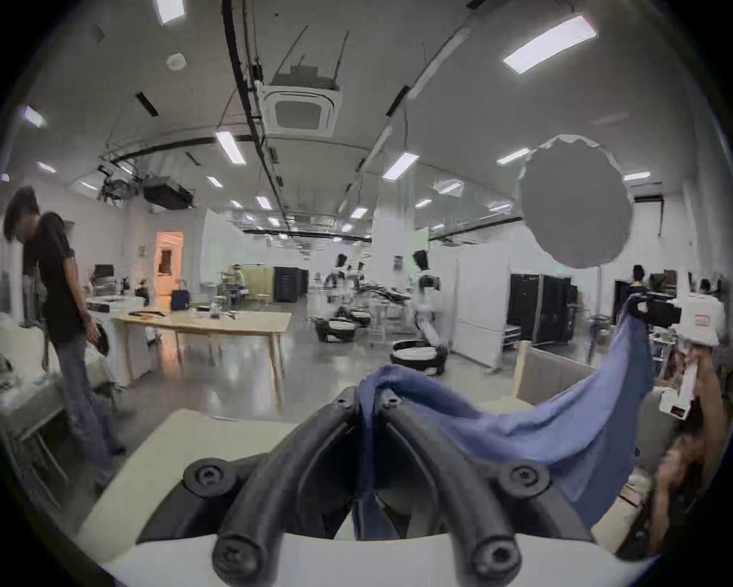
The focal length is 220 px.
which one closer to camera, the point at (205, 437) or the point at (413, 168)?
The point at (205, 437).

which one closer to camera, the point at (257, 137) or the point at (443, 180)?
The point at (257, 137).

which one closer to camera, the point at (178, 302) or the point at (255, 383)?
The point at (178, 302).

